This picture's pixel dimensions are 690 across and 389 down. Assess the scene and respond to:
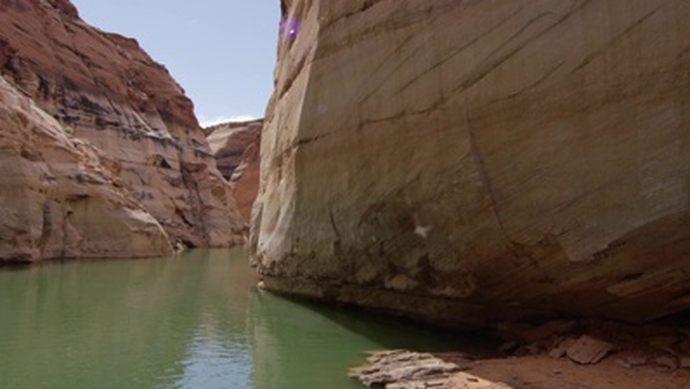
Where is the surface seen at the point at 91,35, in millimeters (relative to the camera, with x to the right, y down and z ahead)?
(-17120, -10732, 42401)

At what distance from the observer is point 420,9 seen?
1030 cm

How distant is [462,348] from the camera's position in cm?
912

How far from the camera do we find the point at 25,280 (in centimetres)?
1692

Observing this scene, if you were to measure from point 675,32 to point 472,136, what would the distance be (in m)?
3.03

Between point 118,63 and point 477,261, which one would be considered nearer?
point 477,261

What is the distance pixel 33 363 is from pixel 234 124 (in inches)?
2668

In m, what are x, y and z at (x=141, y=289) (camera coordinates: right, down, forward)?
(-5.15, 2.37, 16.21)

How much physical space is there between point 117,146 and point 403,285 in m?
30.1

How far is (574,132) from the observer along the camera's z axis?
293 inches

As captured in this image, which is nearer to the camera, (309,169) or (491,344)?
(491,344)

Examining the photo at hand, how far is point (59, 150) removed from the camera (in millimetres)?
24915

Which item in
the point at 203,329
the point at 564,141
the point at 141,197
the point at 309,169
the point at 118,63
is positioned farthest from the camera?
the point at 118,63

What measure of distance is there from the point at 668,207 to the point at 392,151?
483cm

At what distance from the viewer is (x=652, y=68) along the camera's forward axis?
667cm

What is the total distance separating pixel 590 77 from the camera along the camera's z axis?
7284 mm

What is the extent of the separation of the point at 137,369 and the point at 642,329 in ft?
20.6

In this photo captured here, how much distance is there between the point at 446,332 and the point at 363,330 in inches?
53.4

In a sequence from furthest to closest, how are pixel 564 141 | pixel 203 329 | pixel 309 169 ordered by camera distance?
pixel 309 169 → pixel 203 329 → pixel 564 141

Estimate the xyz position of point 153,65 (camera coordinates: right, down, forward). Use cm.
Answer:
(-1502, -1018, 4937)

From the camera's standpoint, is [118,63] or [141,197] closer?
[141,197]

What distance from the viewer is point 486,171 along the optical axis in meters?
8.67

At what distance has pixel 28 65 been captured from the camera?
113 ft
